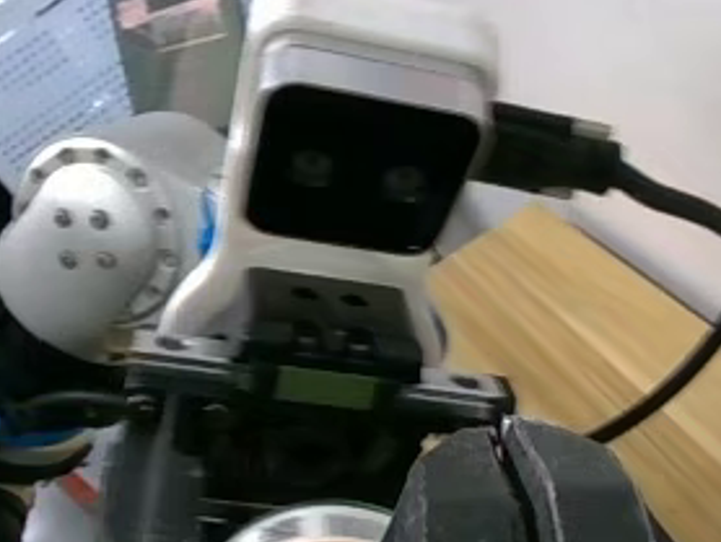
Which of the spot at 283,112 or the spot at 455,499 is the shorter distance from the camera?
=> The nearer one is the spot at 455,499.
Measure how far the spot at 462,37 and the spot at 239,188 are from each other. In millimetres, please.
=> Somewhere around 52mm.
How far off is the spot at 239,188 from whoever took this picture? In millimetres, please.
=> 201mm.
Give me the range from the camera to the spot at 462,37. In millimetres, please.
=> Depth: 197mm.
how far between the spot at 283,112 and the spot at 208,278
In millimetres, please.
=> It comes to 45mm.
